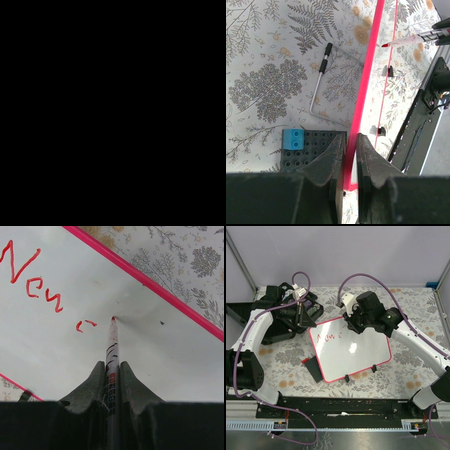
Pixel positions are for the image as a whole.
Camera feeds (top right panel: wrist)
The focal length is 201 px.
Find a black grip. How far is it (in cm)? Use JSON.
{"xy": [323, 66], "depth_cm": 38.5}
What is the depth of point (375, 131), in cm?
46.3
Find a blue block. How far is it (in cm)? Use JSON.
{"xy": [292, 138], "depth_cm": 31.6}
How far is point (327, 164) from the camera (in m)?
0.088
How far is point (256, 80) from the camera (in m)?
0.312
